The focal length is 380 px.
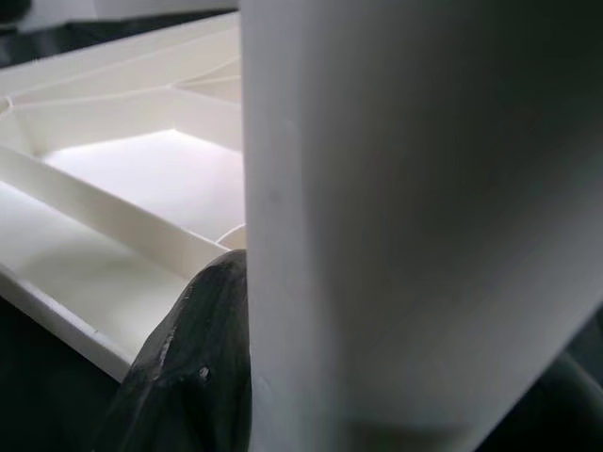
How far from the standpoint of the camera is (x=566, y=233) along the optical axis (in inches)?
2.64

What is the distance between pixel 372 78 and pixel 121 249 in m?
0.163

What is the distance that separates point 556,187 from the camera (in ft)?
0.194

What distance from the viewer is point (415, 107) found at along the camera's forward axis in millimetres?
54

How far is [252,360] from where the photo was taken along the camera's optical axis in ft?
0.212

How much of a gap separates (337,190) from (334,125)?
0.011 metres

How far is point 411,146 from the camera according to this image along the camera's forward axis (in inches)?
2.14

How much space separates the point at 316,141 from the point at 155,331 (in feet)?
0.141

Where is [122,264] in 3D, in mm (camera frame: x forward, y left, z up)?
(173, 82, -19)

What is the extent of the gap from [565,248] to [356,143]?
45mm

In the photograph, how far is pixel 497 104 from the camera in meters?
0.052

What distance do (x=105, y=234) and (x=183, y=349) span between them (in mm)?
154

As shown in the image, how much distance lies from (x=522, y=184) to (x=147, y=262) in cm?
15.9

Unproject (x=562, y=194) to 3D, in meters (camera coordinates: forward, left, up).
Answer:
(0.061, -0.042, 0.004)

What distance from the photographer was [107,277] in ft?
0.538

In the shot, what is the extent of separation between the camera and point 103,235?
0.191 meters

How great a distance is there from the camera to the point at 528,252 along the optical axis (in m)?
0.061

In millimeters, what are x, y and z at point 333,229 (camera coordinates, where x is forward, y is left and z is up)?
(62, -5, -1)
